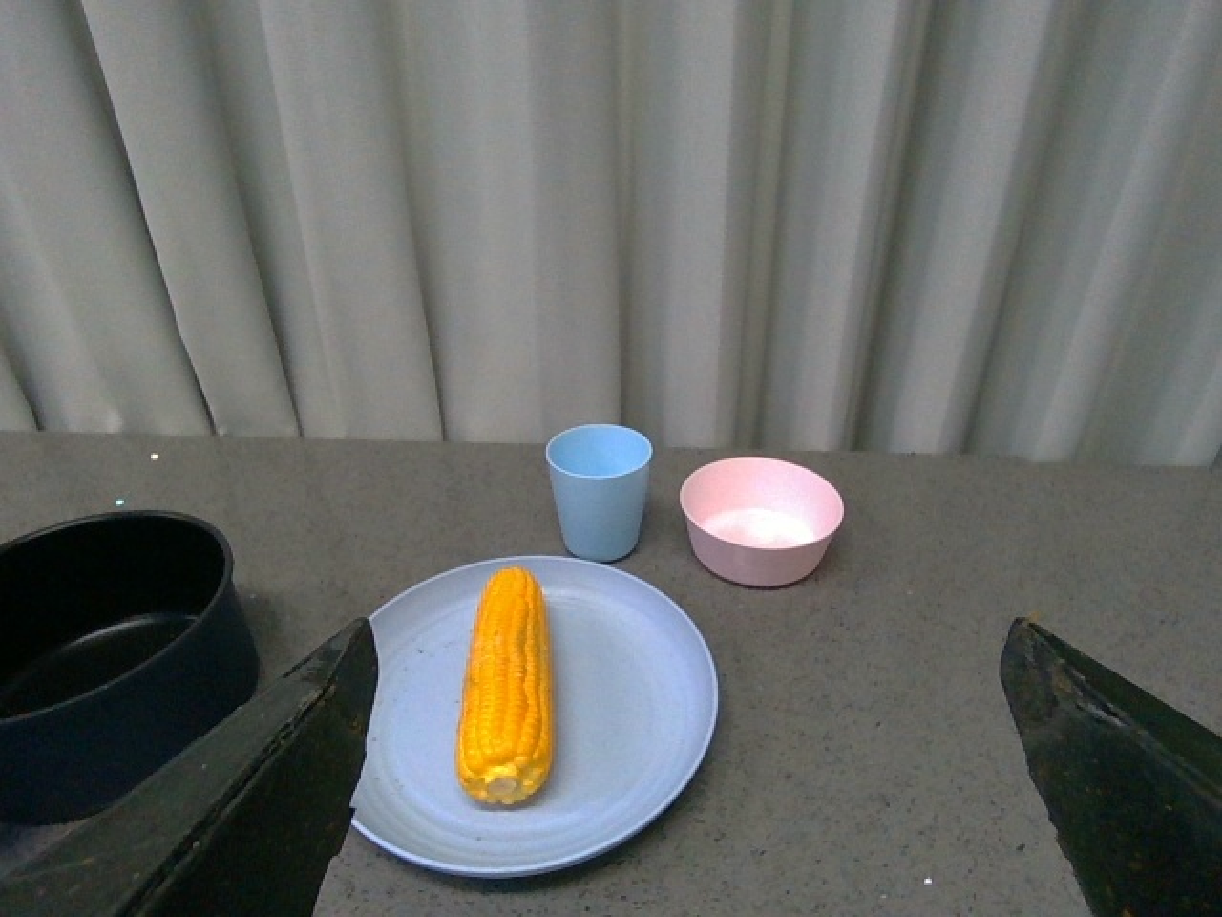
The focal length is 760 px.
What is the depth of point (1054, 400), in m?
0.680
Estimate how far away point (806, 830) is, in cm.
38.1
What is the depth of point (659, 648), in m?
0.476
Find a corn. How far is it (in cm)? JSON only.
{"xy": [503, 755], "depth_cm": 36.8}
